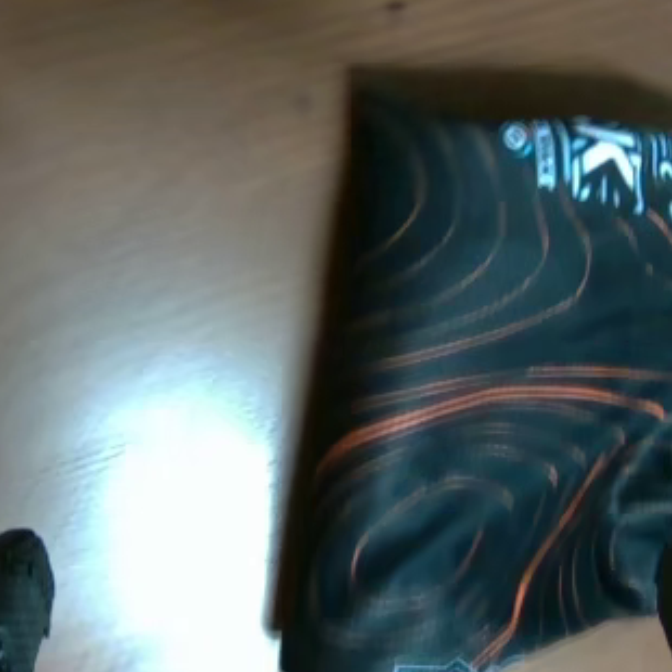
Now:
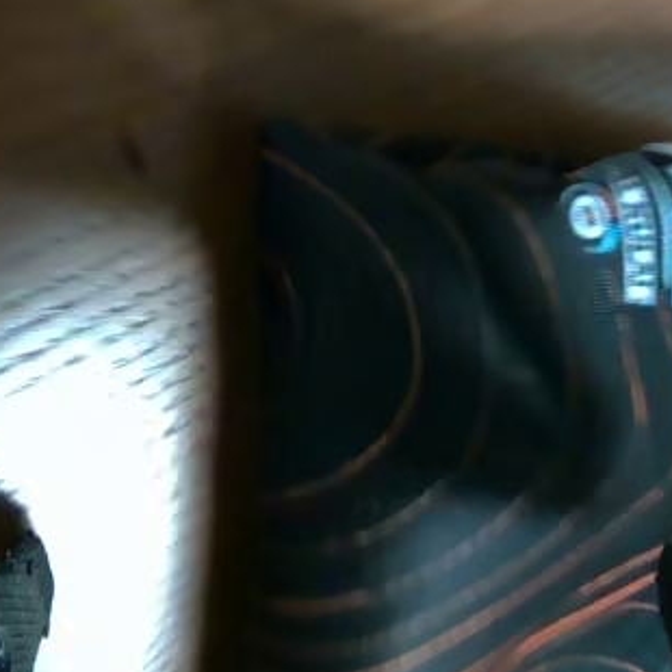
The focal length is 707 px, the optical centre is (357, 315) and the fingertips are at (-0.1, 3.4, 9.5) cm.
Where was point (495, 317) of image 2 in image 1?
[462, 182]
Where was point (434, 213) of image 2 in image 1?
[433, 126]
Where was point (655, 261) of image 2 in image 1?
[556, 165]
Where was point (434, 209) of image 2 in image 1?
[433, 124]
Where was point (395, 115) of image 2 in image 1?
[436, 101]
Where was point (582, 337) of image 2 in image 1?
[511, 199]
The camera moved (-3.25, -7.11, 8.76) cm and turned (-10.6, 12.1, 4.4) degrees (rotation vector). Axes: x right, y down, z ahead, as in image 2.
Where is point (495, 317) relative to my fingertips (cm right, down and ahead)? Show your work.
Match in image 1: (462, 182)
Lens distortion: small
With the camera's turn undone = (462, 182) rotated by (10.6, -12.1, -4.4) degrees = (297, 39)
Parallax in y = 39 - 317 = -278 px
Pixels from centre = 39 - 315 = -276 px
Depth = (focal length * move down - pixels from centre * move ahead) / parallax = (707 * (-7.11) - (-276) * 8.76) / (-278) = (-5026.77 - (-2417.76)) / (-278) = -2609.01 / (-278) = 9.4 cm
Right of the camera = (x - centre x) * depth / focal length = (495 - 357) * 9.4 / 707 = 1.8 cm
Down from the camera = (y - centre y) * depth / focal length = (317 - 315) * 9.4 / 707 = 0.0 cm
Offset = (right, down, depth) - fingertips = (1.8, 0.0, 9.4) - (-0.1, 3.4, 9.5) = (1.9, -3.4, -0.1) cm
Between the fingers? no
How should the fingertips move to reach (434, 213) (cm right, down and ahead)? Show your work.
Match in image 1: (433, 126)
Lens distortion: small
With the camera's turn undone = (433, 126) rotated by (10.6, -12.1, -4.4) degrees = (262, -24)
Parallax in y = -24 - 213 = -237 px
Pixels from centre = -24 - 315 = -339 px
Depth = (focal length * move down - pixels from centre * move ahead) / parallax = (707 * (-7.11) - (-339) * 8.76) / (-237) = (-5026.77 - (-2969.64)) / (-237) = -2057.13 / (-237) = 8.7 cm
Right of the camera = (x - centre x) * depth / focal length = (434 - 357) * 8.7 / 707 = 0.9 cm
Down from the camera = (y - centre y) * depth / focal length = (213 - 315) * 8.7 / 707 = -1.3 cm
Offset = (right, down, depth) - fingertips = (0.9, -1.3, 8.7) - (-0.1, 3.4, 9.5) = (1.0, -4.7, -0.8) cm
Between the fingers? no
